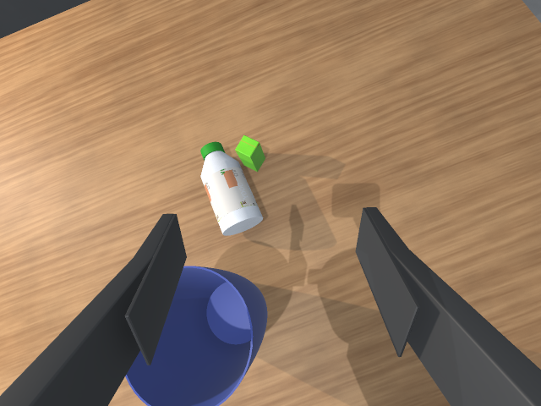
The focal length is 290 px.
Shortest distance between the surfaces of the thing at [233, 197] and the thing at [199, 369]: 4.9 centimeters
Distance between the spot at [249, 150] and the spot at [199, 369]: 23.8 centimeters
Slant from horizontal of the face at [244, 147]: 1°
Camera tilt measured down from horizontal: 74°
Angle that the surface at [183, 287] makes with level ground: 86°
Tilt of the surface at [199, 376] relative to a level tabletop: 87°
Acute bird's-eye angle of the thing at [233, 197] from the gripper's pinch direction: 68°
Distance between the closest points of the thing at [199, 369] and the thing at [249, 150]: 13.7 centimeters
